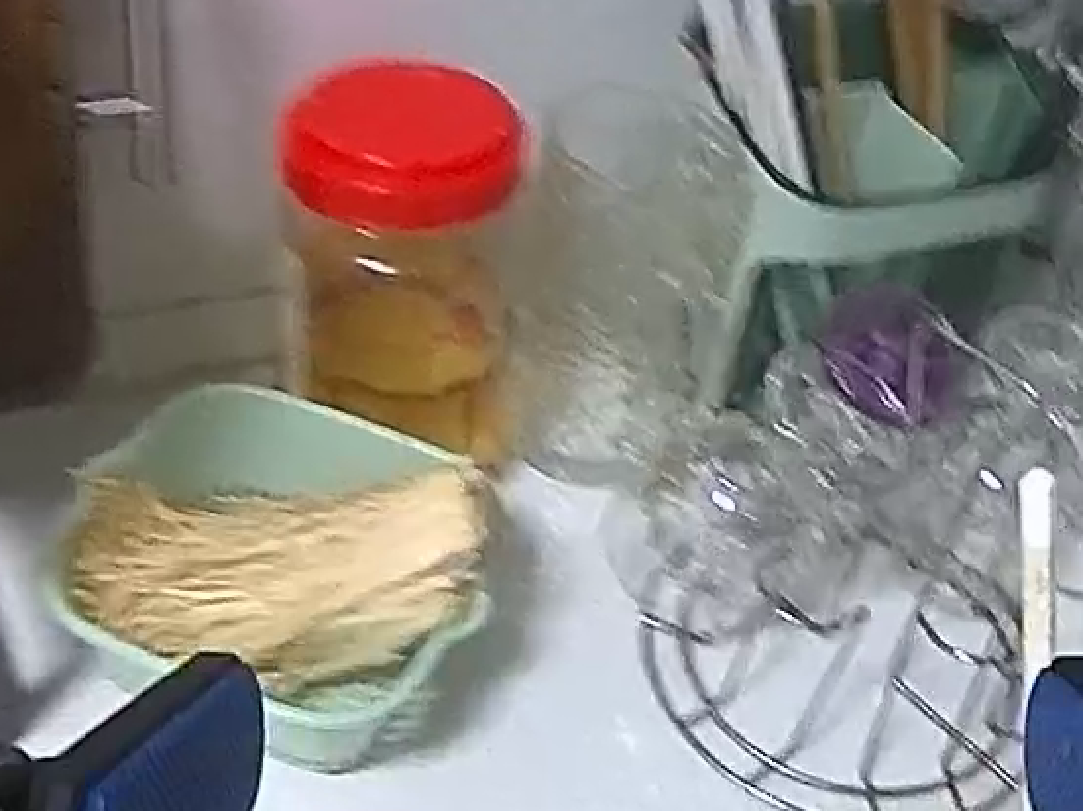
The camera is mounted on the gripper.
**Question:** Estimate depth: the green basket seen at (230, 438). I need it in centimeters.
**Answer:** 56.7

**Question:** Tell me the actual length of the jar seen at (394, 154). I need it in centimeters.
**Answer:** 14.2

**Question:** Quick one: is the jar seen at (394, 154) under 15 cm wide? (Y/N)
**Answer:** Y

